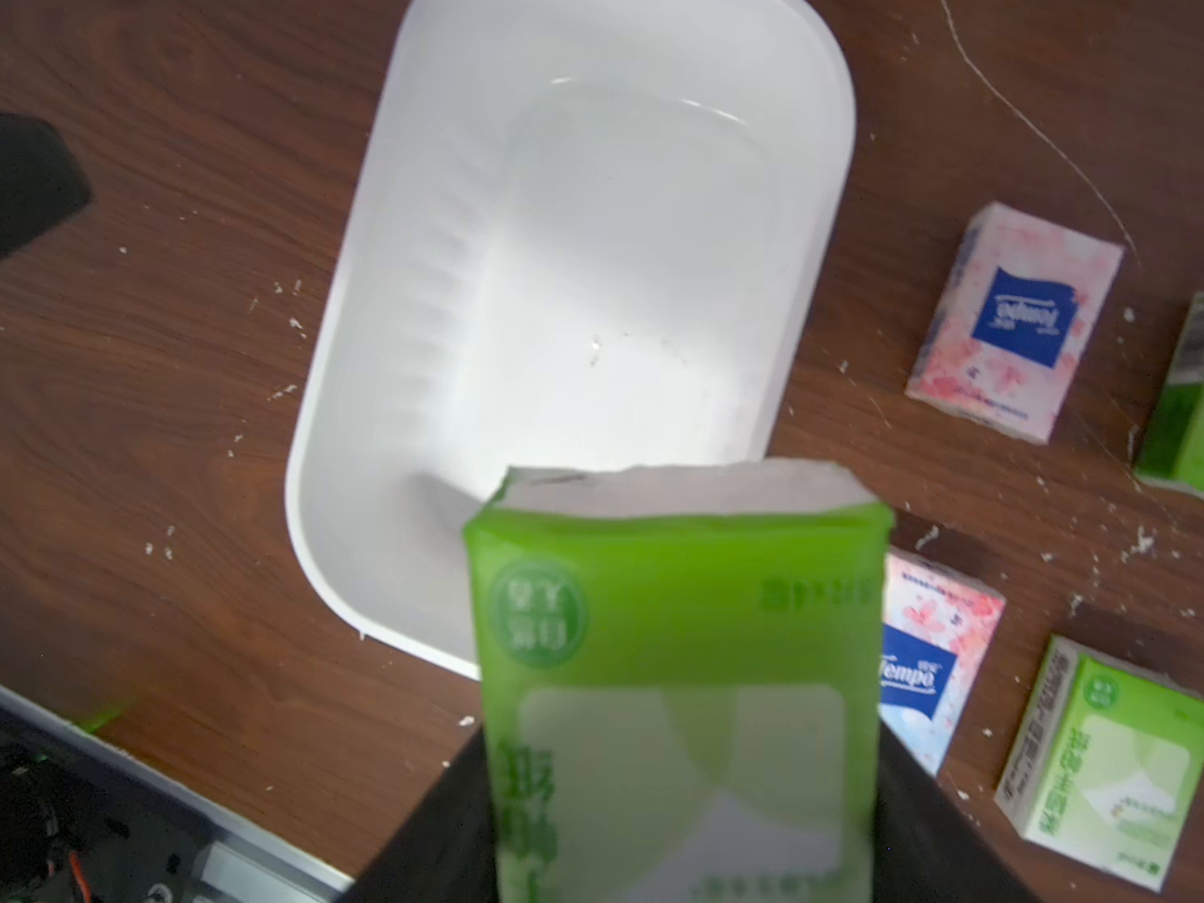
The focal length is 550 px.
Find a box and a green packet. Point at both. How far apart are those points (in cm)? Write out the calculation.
Box: pixel (327, 351), depth ≈ 21.4 cm
Green packet: pixel (674, 655), depth ≈ 7.0 cm
Gap in the image plane ≈ 14.2 cm
Depth gap = 21.4 - 7.0 = 14.4 cm
Total distance = sqrt(gap in the image plane^2 + depth gap^2) = sqrt(14.2^2 + 14.4^2) = 20.2 cm
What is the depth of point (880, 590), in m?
0.072
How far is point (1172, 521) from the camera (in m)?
0.235
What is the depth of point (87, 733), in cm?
29.4
